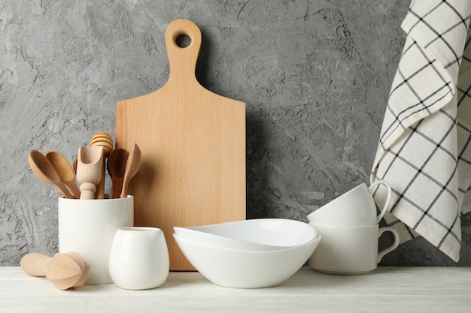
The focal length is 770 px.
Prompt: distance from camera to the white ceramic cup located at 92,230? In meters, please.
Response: 1.080 m

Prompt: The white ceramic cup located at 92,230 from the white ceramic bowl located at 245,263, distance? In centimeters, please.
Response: 22.3 cm

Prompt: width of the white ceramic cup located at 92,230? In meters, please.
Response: 0.104 m

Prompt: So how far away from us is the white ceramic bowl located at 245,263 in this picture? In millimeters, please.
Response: 1027 mm

